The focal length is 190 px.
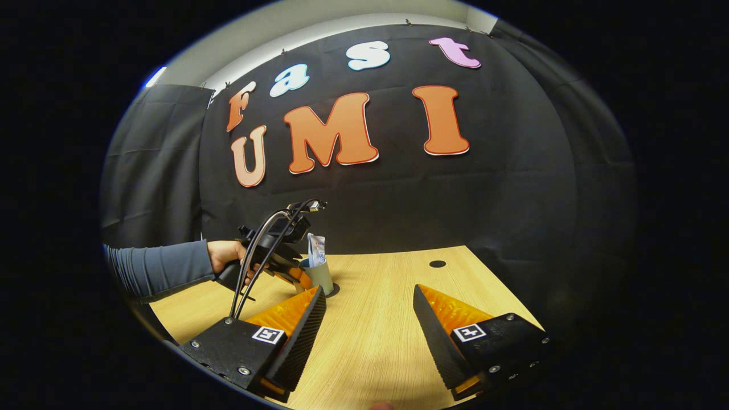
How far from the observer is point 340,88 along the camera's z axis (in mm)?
553

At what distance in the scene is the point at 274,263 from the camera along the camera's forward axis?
322 mm

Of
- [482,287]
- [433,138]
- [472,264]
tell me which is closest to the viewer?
[482,287]

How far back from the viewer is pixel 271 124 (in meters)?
0.653

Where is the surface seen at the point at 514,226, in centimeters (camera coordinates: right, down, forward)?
(55.0, 7.0, 51.3)

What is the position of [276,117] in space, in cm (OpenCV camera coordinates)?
(-40.2, -47.3, 64.1)

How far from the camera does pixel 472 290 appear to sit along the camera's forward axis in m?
0.326

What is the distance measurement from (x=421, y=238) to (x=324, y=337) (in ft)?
1.635

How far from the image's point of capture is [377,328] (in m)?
0.262

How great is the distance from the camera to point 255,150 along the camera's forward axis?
700mm

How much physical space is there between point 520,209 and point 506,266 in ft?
0.873

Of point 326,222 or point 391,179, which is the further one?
point 326,222

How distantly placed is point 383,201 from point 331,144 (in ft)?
0.968

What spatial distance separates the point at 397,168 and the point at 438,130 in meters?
0.207

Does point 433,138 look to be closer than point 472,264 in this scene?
No

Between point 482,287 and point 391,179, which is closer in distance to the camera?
point 482,287

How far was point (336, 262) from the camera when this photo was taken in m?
0.615

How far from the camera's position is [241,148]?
72.2 centimetres

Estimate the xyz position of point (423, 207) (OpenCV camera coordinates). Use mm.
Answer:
(194, -11, 600)

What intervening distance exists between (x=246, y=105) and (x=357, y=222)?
0.948 meters

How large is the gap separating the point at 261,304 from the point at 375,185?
54.1 centimetres

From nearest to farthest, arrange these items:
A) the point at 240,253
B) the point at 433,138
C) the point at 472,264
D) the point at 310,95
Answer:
the point at 240,253 < the point at 472,264 < the point at 433,138 < the point at 310,95

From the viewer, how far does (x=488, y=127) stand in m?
0.455
